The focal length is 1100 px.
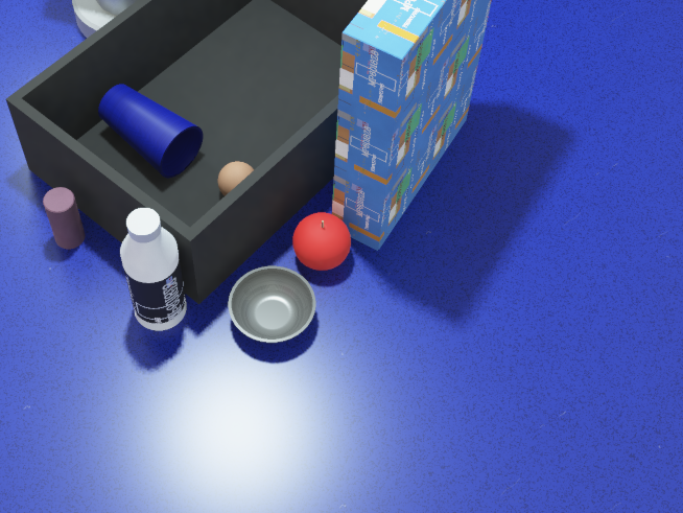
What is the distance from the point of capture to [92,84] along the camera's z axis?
3.918ft

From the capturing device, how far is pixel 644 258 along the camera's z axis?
1182 millimetres

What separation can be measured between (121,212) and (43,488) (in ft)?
0.911

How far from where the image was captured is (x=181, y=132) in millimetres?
1162

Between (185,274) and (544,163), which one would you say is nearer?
(185,274)

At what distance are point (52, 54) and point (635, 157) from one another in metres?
0.691

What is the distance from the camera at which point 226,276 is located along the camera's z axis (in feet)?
3.752

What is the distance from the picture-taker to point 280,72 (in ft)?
4.255

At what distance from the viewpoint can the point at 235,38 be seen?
1323mm

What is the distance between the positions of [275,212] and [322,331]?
135 millimetres

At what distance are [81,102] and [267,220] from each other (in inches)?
9.88

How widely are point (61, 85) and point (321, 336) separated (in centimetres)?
38.0

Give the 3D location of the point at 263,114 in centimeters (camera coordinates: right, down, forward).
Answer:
(-8.9, -16.3, 126.3)

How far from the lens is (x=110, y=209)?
3.675 ft

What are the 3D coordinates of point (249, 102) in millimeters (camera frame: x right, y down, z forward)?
(-107, -178, 1271)

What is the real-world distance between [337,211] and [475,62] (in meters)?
0.219

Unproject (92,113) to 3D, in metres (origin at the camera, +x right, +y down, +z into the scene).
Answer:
(-0.279, -0.160, 1.226)

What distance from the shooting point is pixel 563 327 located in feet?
3.719

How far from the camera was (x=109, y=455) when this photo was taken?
1.041 metres
